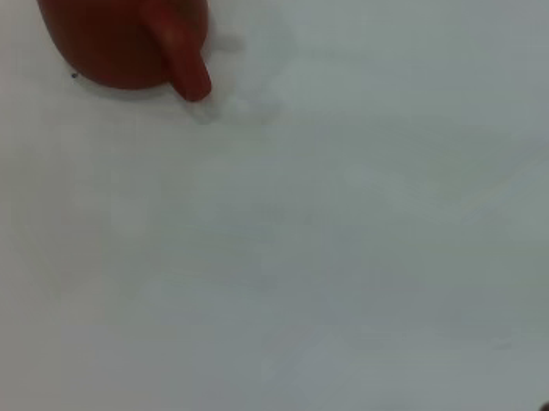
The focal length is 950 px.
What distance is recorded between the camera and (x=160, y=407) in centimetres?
49.8

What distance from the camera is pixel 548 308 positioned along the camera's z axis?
1.649 ft

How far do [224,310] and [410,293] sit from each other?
0.334ft

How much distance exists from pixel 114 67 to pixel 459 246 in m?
0.23

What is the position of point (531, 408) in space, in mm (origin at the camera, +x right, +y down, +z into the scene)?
(131, 104, 477)

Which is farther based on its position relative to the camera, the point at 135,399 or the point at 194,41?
the point at 194,41

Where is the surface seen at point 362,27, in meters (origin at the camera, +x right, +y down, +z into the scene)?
(0.056, -0.115, 0.611)

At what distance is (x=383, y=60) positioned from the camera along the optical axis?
0.60 m

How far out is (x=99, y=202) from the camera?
1.850 feet

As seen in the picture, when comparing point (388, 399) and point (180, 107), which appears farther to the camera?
point (180, 107)

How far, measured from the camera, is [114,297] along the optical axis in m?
0.53

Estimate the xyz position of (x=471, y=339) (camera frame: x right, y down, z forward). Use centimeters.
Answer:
(10.4, 7.2, 49.9)

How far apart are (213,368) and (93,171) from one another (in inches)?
5.80

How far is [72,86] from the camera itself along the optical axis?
60.8 cm

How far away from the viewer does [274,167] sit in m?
0.56

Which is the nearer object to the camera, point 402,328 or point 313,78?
point 402,328

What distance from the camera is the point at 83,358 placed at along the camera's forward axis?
51.6cm

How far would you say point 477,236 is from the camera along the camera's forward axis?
1.733 feet

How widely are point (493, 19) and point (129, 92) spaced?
0.24 m

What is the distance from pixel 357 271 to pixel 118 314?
0.434 ft

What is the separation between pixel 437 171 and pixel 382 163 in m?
0.03
